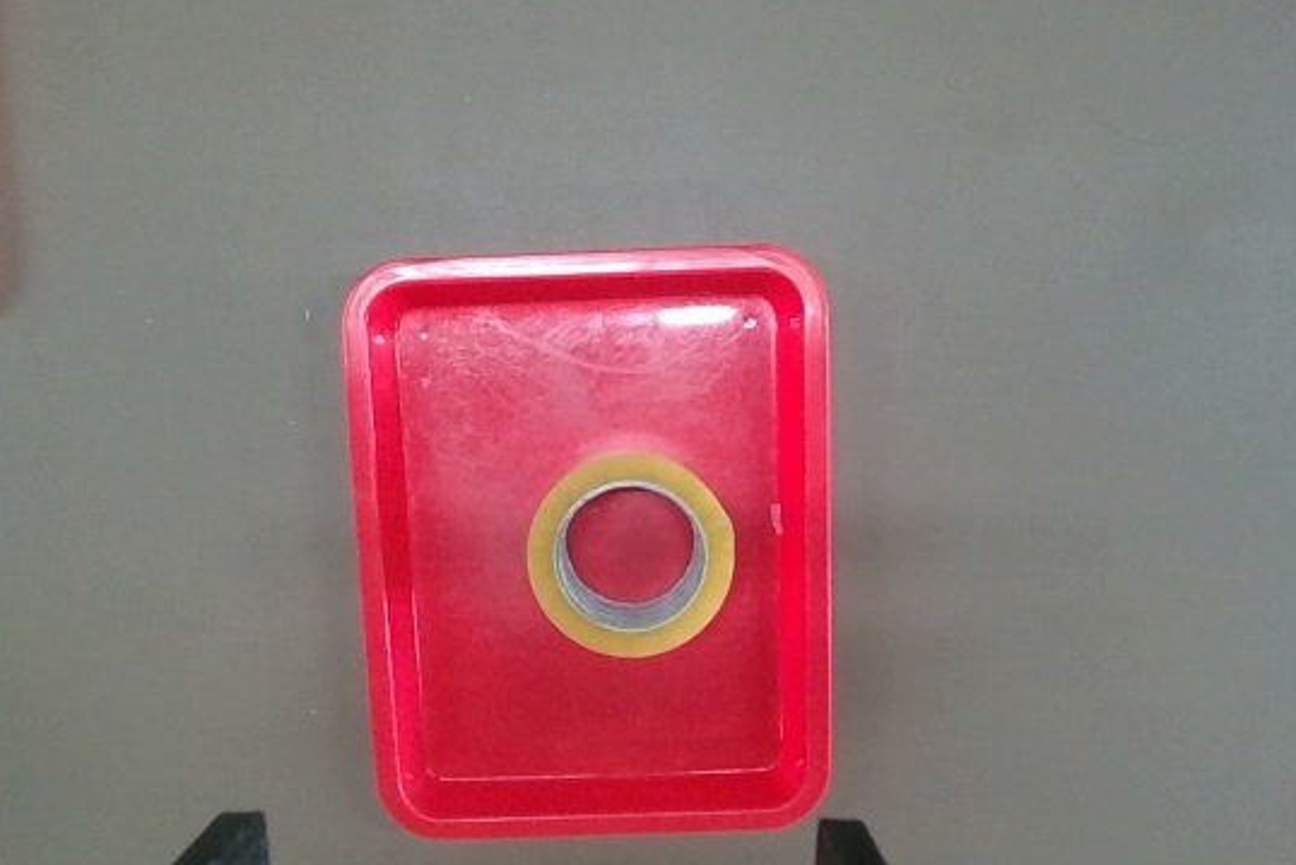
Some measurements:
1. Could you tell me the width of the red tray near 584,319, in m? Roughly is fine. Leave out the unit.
0.27
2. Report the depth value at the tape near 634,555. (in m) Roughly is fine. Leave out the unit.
0.55
